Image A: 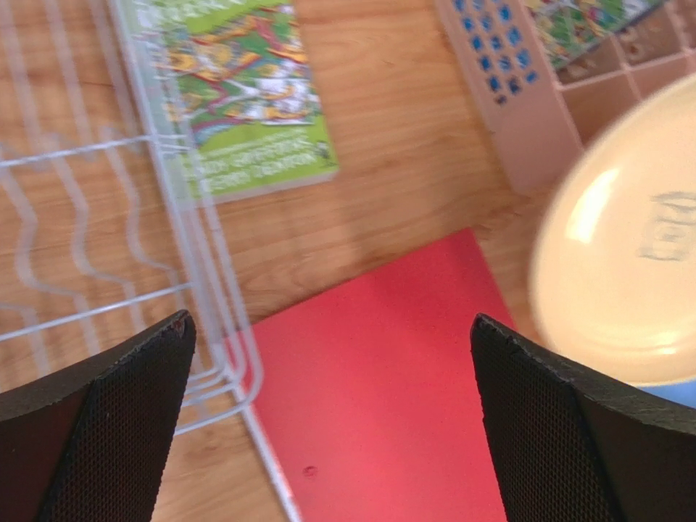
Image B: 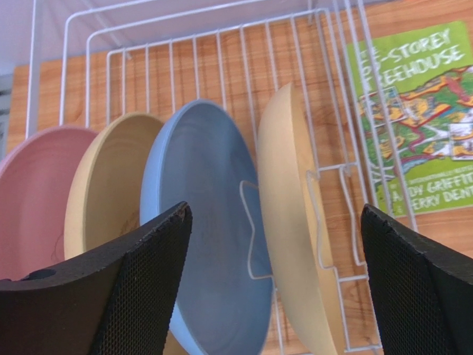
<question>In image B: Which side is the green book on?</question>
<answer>right</answer>
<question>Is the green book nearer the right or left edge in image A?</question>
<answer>left</answer>
